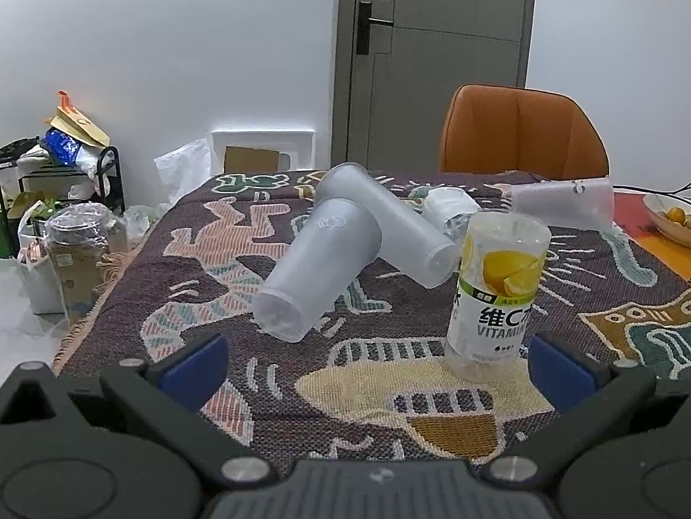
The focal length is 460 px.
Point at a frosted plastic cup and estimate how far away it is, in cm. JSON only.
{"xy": [338, 241], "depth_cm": 42.9}
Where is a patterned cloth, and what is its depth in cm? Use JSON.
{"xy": [369, 388], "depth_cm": 33.3}
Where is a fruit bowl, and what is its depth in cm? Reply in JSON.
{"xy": [655, 202], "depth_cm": 74.6}
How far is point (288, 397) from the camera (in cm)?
31.6
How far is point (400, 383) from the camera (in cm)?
34.1
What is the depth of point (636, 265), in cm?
52.6
